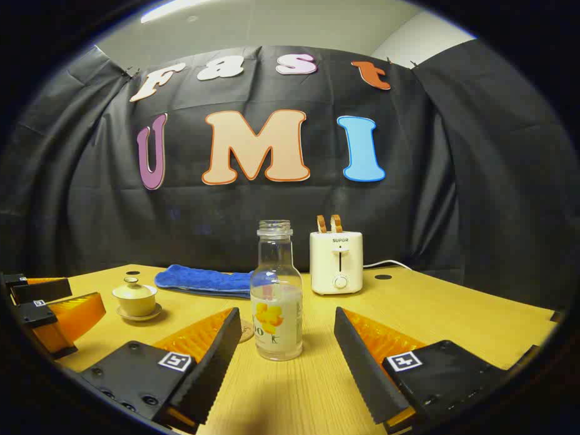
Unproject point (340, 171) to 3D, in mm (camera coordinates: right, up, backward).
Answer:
(185, 193, -700)

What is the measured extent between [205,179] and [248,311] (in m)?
0.546

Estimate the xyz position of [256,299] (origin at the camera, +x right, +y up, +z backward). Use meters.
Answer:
(-0.039, -0.105, -0.208)

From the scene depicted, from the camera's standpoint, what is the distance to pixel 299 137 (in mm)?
692

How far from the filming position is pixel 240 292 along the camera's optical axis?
44.4cm

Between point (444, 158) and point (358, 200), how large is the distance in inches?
19.76

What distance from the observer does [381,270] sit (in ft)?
2.248

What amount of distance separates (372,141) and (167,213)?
2.863 feet

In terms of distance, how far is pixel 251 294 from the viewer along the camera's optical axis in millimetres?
215

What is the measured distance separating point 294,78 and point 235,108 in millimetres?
319

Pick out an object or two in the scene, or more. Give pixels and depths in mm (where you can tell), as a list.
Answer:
- clear water bottle [276, 294]
- white toaster [336, 261]: 460 mm
- teacup [136, 299]: 243 mm

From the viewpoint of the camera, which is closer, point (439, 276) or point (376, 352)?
point (376, 352)

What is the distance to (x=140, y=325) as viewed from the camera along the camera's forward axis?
0.238m

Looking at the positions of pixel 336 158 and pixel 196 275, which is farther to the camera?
pixel 336 158

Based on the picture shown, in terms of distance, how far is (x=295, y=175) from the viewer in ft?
2.264

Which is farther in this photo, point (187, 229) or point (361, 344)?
point (187, 229)

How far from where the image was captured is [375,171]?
69.8 centimetres

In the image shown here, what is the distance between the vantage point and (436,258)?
68.2 cm
